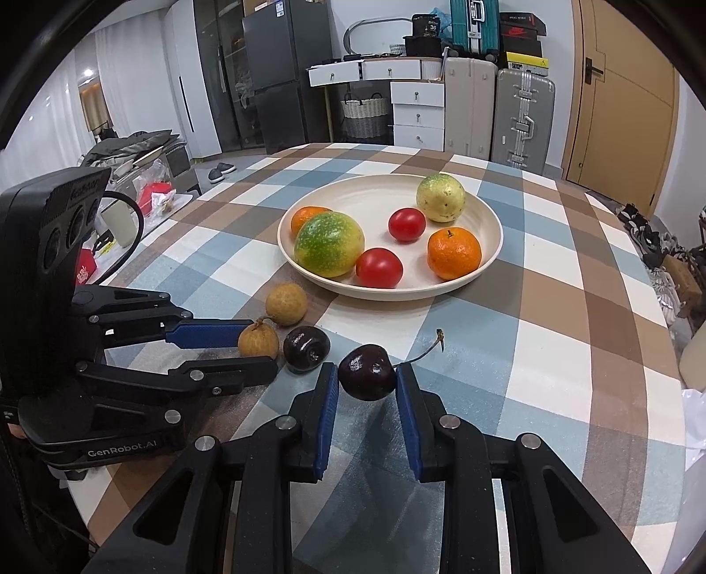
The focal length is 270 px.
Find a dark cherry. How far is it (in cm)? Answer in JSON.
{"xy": [366, 373], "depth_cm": 12.9}
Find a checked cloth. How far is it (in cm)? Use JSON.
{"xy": [552, 353], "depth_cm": 17.1}
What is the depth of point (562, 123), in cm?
139.4
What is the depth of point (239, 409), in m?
0.160
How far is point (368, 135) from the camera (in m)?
1.891
